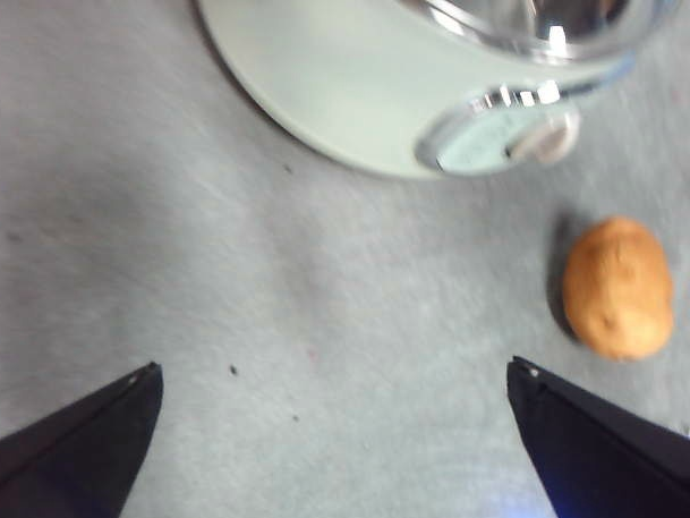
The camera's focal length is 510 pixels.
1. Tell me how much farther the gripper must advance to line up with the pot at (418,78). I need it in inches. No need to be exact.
About 5 in along the axis.
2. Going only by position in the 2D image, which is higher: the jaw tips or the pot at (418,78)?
In the 2D image, the pot at (418,78) appears higher than the jaw tips.
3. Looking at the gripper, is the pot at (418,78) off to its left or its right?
Right, judging by the image.
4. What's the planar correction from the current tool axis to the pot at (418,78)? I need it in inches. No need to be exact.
The gripper should go 1 in to the right and 3 in up.
